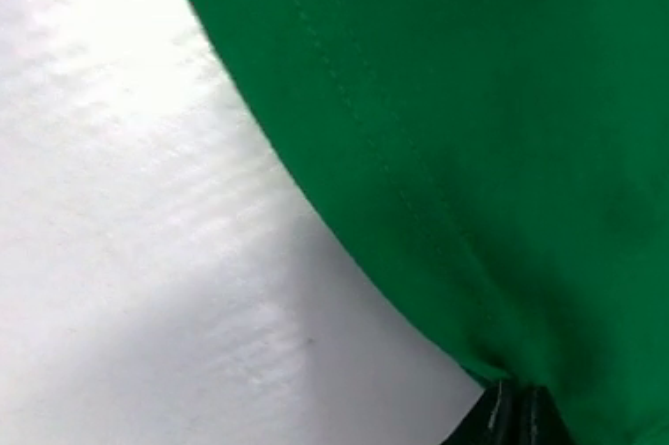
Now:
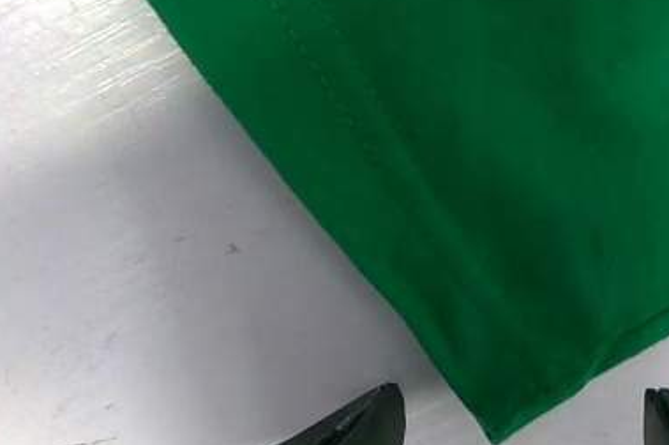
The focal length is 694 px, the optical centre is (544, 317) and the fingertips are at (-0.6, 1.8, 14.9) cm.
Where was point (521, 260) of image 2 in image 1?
[571, 354]
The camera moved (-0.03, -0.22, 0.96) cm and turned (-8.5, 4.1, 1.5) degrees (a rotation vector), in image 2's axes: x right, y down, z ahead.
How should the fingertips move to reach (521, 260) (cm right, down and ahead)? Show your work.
Same point in image 1: (571, 354)
Lens distortion: small
With the camera's turn undone = (571, 354) rotated by (8.5, -4.1, -1.5) degrees = (521, 251)
Parallax in y = 251 − 260 = -9 px, too small to triangulate
Depth ≈ 13.8 cm
Right of the camera = (x − centre x) × depth ÷ focal length = (521 − 544) × 13.8 ÷ 694 = -0.5 cm
Down from the camera = (y − centre y) × depth ÷ focal length = (260 − 317) × 13.8 ÷ 694 = -1.1 cm
Offset = (right, down, depth) − fingertips = (-0.5, -1.1, 13.8) − (-0.6, 1.8, 14.9) = (0.1, -2.9, -1.1) cm
Between the fingers? no
